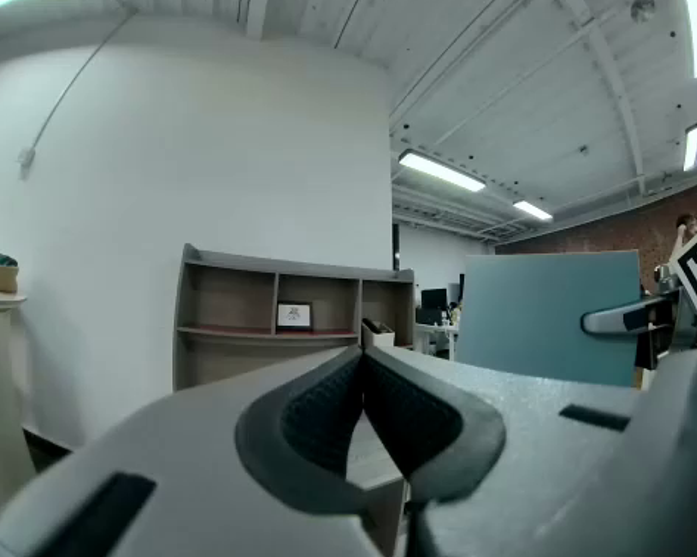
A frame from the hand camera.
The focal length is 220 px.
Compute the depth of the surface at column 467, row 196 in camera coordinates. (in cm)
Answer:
320.0 cm
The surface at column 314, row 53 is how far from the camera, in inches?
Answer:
38.2 in
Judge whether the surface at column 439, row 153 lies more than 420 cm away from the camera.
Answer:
no
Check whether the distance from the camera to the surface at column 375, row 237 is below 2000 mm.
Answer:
yes
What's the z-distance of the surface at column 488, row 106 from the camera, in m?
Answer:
1.418 m
